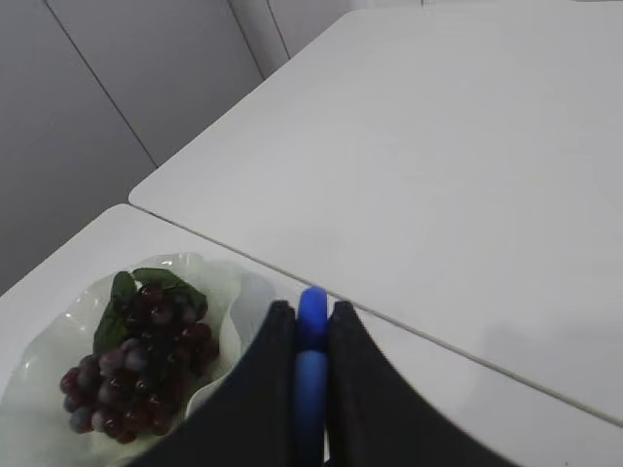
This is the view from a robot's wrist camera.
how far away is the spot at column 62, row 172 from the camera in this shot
101.5cm.

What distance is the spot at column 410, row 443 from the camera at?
6.4cm.

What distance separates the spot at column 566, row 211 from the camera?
42.2cm.

